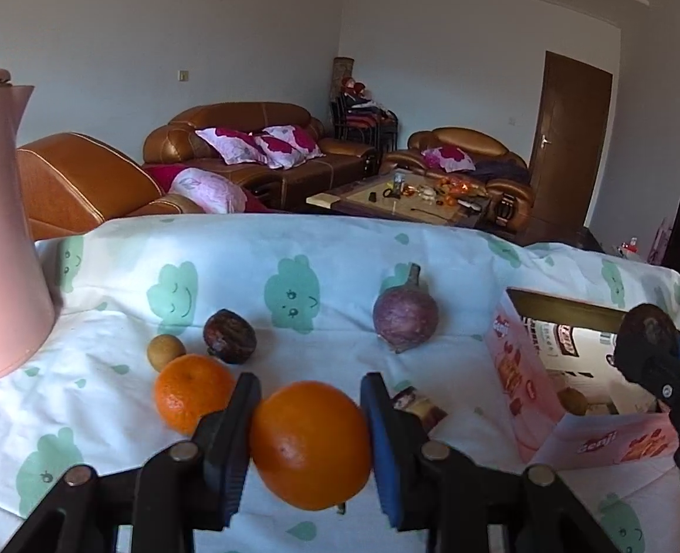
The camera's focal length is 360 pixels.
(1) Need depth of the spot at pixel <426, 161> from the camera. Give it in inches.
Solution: about 135.2 inches
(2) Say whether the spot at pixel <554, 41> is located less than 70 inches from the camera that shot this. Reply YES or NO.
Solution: NO
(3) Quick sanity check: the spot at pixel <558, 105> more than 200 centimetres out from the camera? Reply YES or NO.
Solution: YES
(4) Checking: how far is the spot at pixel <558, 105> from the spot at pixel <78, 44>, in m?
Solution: about 4.681 metres
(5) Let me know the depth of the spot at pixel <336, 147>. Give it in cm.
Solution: about 345.2 centimetres
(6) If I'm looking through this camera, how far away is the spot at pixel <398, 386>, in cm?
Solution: about 23.3 centimetres
